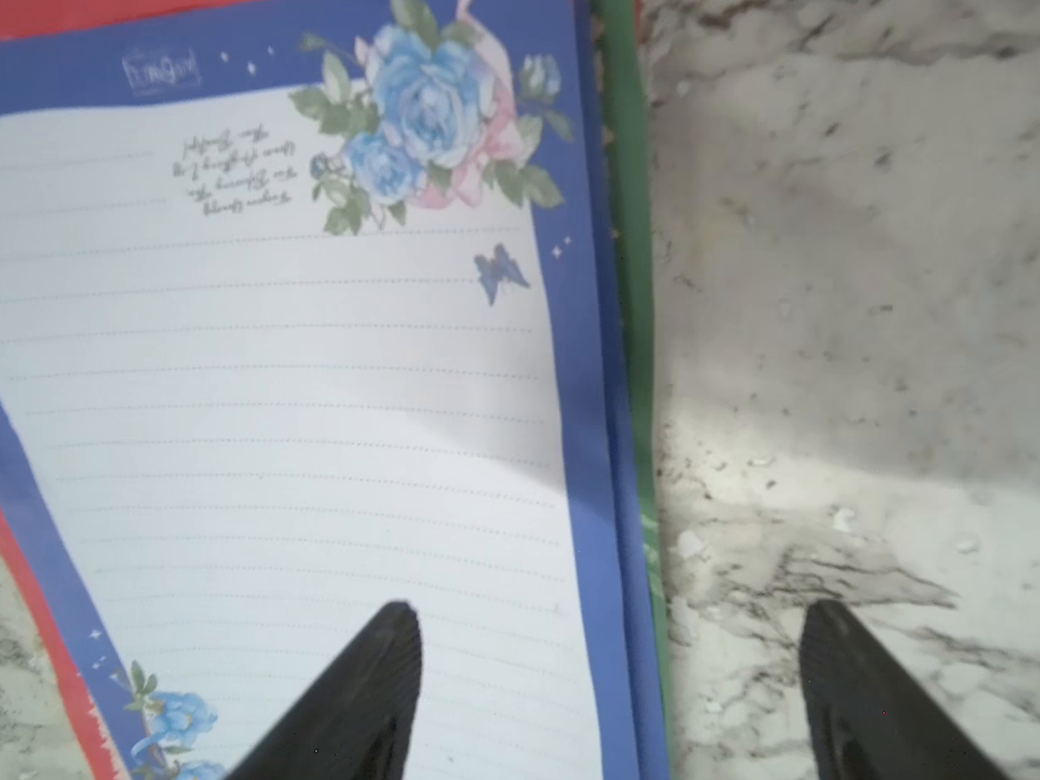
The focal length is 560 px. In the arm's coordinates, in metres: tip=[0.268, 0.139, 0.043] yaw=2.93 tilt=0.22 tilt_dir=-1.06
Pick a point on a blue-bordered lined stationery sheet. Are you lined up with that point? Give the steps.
Blue-bordered lined stationery sheet: at (239, 228)
Where the gripper would land: (620, 520)
Offset right in the image: about -0.085 m
Offset up in the image: about 0.058 m
Image right, in the arm's axes = (cos(yaw), sin(yaw)) = (cos(2.93), sin(2.93)) = (-0.978, 0.210)
Image up, in the arm's axes = (-sin(yaw), cos(yaw)) = (-0.210, -0.978)
Move = offset right * image right + offset up * image up = -0.085 * (-0.978, 0.210) + 0.058 * (-0.210, -0.978) = (0.071, -0.075) m
Goal = tip + move = (0.268, 0.139) + (0.071, -0.075) = (0.339, 0.064) m
Length of the move = sqrt(0.071^2 + (-0.075)^2) = 0.103 m
Lined up (within 0.02 m)? 0.103 >= 0.02, so no
